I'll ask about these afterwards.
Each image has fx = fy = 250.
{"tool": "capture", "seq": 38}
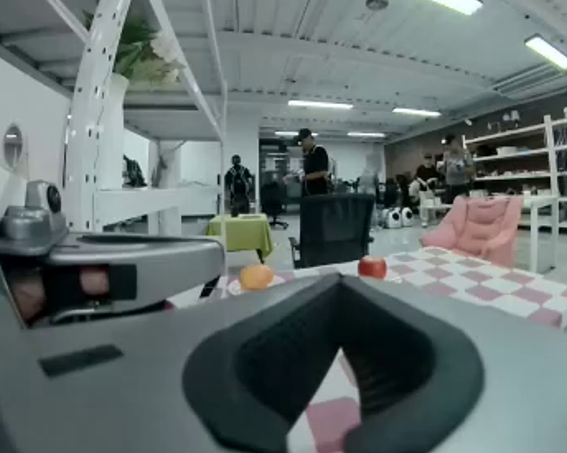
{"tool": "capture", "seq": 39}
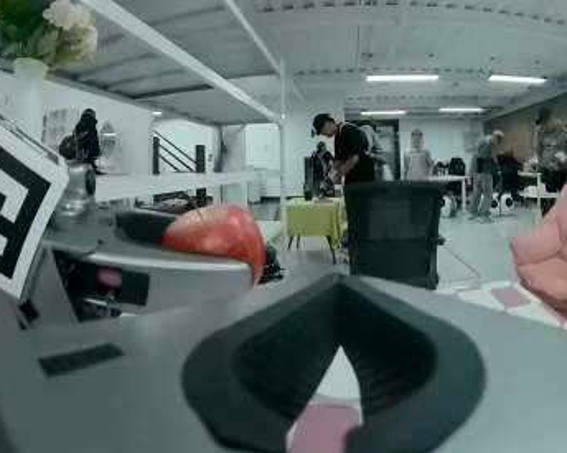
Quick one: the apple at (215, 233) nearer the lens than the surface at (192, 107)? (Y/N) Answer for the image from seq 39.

Y

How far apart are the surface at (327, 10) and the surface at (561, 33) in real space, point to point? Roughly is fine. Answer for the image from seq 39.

They're about 3.1 m apart.

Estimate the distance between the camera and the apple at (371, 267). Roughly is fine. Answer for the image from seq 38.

0.6 m.

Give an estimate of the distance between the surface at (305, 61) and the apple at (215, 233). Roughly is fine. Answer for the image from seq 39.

Approximately 4.2 m.

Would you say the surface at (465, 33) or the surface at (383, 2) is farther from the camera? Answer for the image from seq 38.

That's the surface at (465, 33).

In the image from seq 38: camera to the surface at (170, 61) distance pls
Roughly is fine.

About 0.5 m from the camera.

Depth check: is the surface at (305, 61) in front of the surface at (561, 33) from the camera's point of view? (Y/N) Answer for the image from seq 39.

N

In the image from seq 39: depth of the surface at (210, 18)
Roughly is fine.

The depth is 1.0 m.

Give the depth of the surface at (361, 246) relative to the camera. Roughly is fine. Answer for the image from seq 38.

1.7 m.

